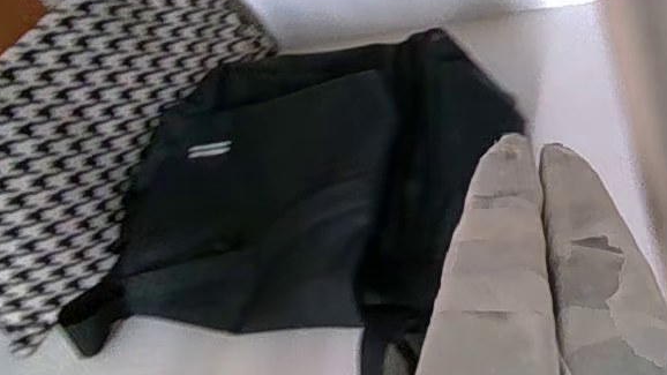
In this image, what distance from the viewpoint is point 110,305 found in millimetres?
687

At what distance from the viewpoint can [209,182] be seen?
689 millimetres

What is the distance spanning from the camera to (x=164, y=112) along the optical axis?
0.774m

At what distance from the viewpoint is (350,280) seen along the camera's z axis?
0.527m

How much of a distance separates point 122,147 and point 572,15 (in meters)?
0.455

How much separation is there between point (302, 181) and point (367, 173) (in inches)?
2.68

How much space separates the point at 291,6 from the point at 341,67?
151mm

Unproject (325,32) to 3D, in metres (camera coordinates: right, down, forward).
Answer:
(-0.005, -0.176, 0.861)

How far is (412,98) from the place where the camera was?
1.909 ft

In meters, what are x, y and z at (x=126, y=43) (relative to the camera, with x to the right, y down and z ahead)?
(-0.189, -0.135, 0.743)

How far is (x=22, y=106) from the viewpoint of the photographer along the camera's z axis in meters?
0.685

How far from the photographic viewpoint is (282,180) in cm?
61.8

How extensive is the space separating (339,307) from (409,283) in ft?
0.179

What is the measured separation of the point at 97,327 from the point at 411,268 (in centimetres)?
30.3

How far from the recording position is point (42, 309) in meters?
0.732

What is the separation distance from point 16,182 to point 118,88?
123 mm

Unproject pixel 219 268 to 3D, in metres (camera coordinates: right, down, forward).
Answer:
(-0.090, 0.066, 0.639)

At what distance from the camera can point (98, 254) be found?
2.449 feet
